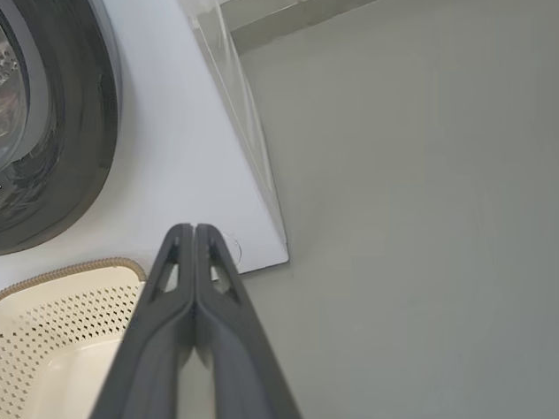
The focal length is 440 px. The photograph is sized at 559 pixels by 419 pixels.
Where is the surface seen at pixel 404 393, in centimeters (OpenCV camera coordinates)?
(11.1, 16.8, 45.2)

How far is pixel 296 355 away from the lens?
503mm

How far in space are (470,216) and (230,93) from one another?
12.38 inches

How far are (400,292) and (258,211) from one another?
0.568ft

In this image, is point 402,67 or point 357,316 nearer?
point 357,316

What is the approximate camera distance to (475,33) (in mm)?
849

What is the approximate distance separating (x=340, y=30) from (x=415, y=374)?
794mm

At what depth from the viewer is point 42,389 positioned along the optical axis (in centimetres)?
57.8

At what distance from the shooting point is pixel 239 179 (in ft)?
1.54

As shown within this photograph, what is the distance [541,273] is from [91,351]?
1.794 feet

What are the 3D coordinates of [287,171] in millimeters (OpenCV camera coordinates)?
(12, -62, 715)

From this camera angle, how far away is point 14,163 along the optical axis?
0.40 meters

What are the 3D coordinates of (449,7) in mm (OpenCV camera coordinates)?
(348, -419, 953)

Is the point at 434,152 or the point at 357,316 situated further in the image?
the point at 434,152

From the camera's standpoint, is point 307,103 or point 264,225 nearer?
point 264,225

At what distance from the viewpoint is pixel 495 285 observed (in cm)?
50.0

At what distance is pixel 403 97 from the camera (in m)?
0.77

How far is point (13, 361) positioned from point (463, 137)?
69.5 cm

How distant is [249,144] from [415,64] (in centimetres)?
46.4

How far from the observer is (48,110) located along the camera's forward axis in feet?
1.15

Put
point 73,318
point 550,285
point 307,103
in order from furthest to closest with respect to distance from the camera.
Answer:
1. point 307,103
2. point 73,318
3. point 550,285

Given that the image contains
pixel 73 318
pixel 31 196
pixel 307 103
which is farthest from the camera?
pixel 307 103

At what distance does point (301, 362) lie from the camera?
1.631ft
